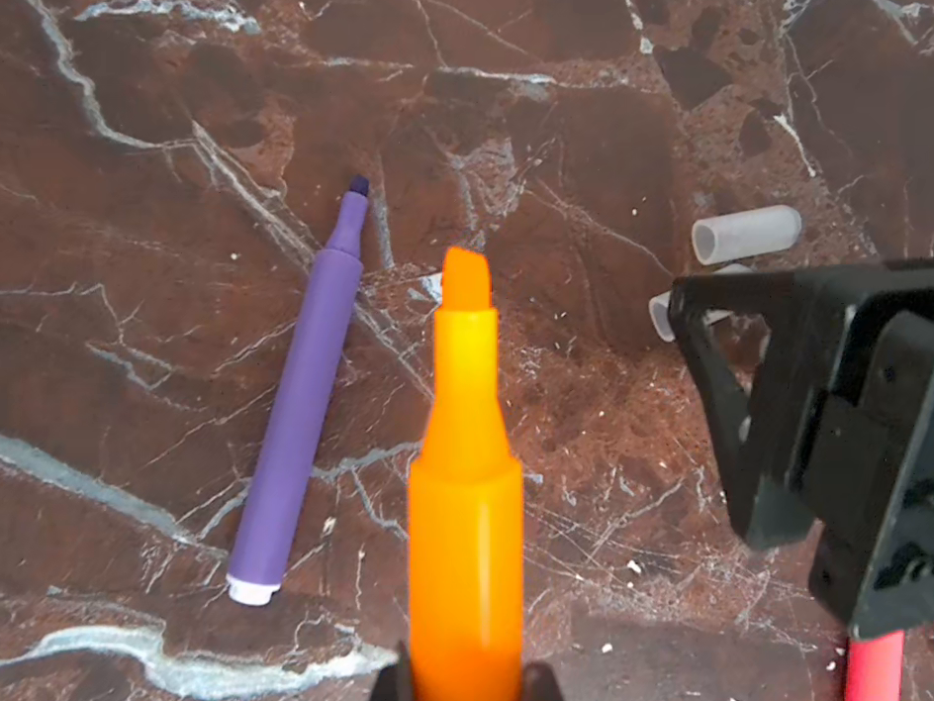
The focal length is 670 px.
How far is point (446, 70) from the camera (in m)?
0.236
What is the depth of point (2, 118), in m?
0.203
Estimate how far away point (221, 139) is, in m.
0.215
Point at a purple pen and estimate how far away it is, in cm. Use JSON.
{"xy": [266, 532], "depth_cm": 18.9}
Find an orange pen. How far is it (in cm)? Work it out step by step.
Location: (464, 478)
Endpoints: (410, 585), (521, 585)
Span in the image = 521 - 410 = 111 px
True span ≈ 1.4 cm
Depth = focal length · true span / span in the image = 670 · 1.4 / 111 = 8.5 cm
